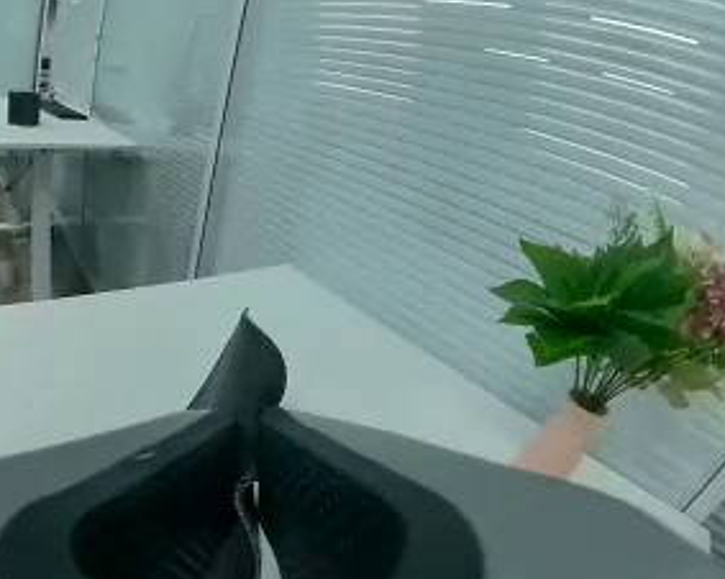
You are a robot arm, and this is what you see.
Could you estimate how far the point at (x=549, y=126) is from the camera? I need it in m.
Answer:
approx. 0.502m
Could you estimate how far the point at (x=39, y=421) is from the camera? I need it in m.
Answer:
approx. 0.286m
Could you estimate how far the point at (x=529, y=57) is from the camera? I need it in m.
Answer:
approx. 0.490m
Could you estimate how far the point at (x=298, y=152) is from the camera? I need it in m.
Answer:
approx. 0.752m
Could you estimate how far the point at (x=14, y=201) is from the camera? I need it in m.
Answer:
approx. 1.994m
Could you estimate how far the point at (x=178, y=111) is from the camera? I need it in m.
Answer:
approx. 0.971m
